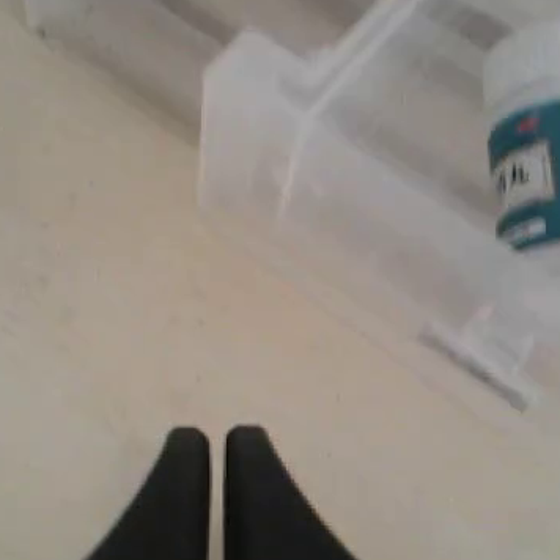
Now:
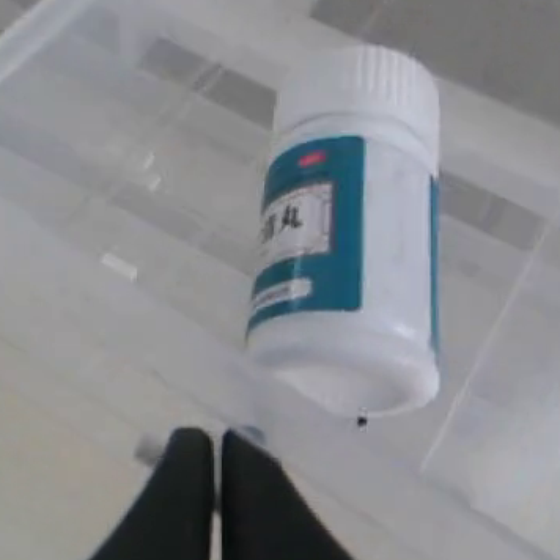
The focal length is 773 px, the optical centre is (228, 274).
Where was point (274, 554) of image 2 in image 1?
on the gripper
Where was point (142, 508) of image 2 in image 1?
on the gripper
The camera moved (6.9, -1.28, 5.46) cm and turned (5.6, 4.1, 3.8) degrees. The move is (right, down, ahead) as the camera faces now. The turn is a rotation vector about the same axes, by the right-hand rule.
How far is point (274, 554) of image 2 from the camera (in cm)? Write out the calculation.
Match in image 1: it moves with the camera, so can't triangulate
Estimated depth ≈ 8.1 cm
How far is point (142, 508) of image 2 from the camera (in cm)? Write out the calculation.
Match in image 1: it moves with the camera, so can't triangulate
Estimated depth ≈ 9.0 cm
